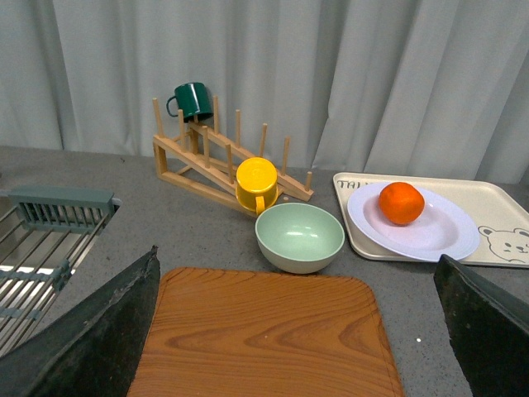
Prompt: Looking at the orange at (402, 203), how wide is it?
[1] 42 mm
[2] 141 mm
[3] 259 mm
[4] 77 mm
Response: 4

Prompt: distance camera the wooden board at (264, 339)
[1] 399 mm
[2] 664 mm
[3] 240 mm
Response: 1

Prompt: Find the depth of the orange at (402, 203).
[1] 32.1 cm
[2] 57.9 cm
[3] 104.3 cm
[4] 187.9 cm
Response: 2

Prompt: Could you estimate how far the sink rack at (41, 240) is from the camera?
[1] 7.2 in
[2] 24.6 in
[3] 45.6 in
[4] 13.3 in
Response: 2

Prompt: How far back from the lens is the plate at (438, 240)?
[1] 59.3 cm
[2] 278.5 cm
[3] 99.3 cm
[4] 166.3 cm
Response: 1

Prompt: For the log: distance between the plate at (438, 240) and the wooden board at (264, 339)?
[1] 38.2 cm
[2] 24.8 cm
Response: 1

